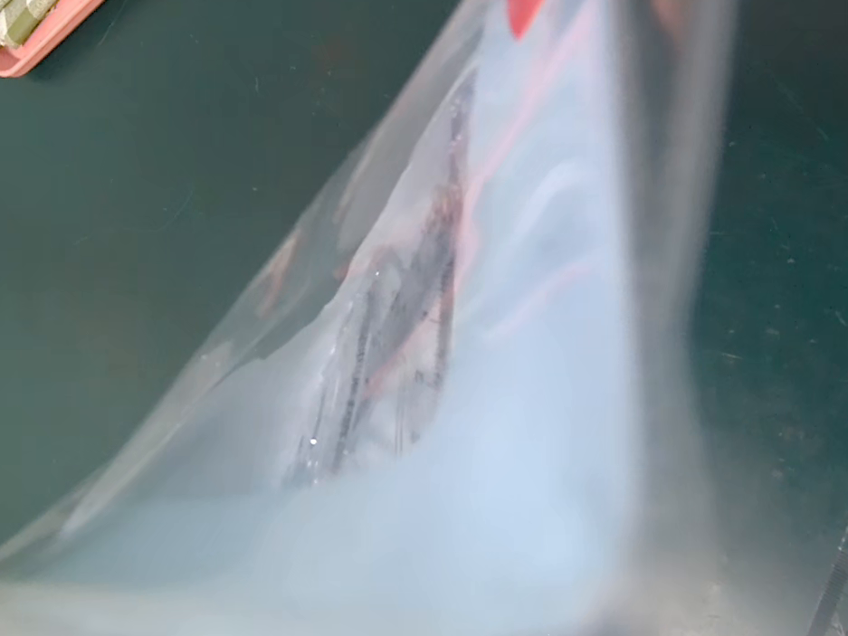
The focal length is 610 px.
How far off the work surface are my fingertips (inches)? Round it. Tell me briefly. I'd estimate 5 in.
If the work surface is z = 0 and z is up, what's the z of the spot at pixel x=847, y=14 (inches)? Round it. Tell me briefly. It's 0 in up.
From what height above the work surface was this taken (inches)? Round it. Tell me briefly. It's 9 in up.
